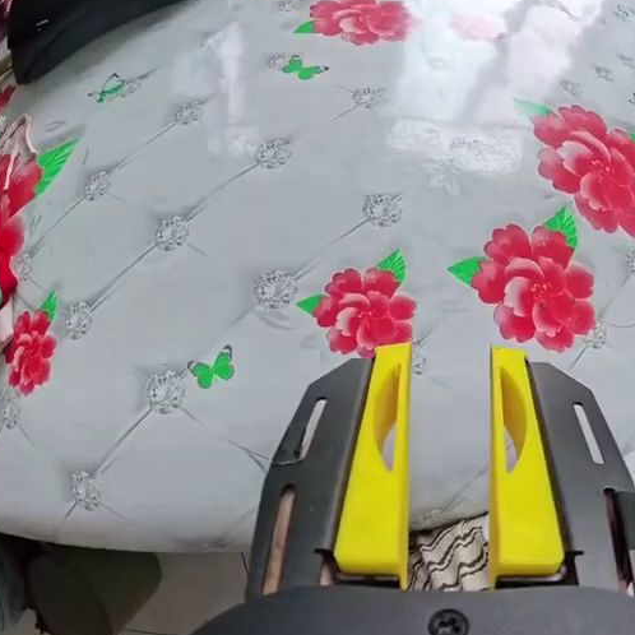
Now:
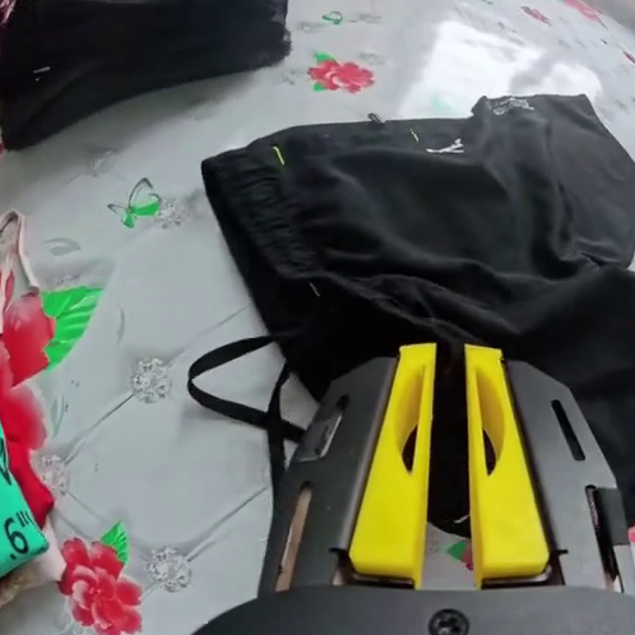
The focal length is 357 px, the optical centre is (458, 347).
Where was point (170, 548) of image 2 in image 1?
[86, 302]
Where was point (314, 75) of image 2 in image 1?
out of view
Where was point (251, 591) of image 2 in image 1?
[132, 331]
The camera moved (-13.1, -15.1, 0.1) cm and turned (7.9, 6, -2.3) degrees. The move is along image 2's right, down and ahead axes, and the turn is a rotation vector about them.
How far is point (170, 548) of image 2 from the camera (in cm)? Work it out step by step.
Same point in image 1: (86, 302)
Lens distortion: too large to triangulate
Depth ≈ 15.9 cm
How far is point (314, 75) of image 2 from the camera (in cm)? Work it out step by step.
Same point in image 1: out of view, so can't triangulate
Depth ≈ 30.5 cm
